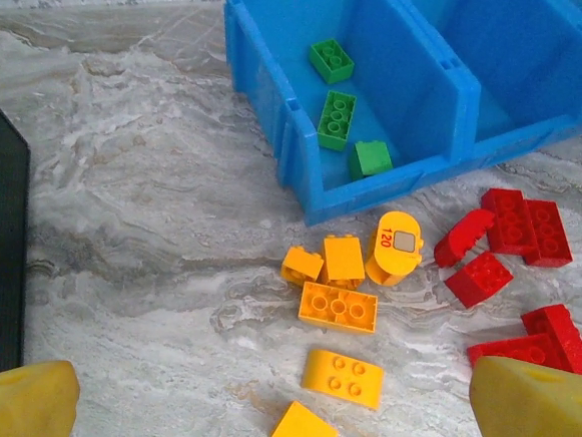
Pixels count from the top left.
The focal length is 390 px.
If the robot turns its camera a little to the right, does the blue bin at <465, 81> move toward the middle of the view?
yes
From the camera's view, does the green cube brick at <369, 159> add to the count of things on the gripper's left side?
no
